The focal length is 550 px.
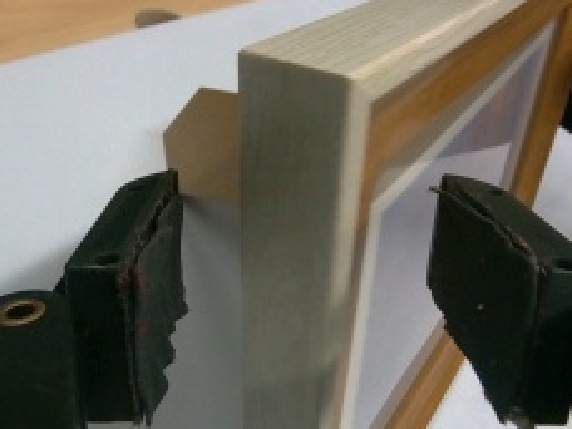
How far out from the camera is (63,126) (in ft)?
0.997

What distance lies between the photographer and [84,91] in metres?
0.329

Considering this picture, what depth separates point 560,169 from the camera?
48.6 centimetres

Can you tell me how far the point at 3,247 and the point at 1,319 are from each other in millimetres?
202

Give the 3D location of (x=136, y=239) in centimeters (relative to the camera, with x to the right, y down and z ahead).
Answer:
(-2.2, 0.4, 7.9)

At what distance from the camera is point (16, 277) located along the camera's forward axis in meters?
0.237

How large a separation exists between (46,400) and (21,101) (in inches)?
11.59

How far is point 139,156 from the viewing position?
31.1cm

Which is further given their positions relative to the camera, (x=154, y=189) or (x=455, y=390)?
(x=455, y=390)

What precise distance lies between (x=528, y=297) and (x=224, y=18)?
41.9 cm

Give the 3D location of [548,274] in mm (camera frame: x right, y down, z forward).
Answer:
(34, 8, 72)

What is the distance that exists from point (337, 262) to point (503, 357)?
2.8 cm

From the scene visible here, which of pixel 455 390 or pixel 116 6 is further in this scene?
pixel 116 6

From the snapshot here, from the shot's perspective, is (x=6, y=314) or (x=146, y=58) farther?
(x=146, y=58)

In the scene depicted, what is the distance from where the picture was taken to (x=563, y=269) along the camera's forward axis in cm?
7.2

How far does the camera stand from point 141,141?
12.56 inches

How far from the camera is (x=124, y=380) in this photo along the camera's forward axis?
0.246 feet

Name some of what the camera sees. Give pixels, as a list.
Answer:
- stand (211,149)
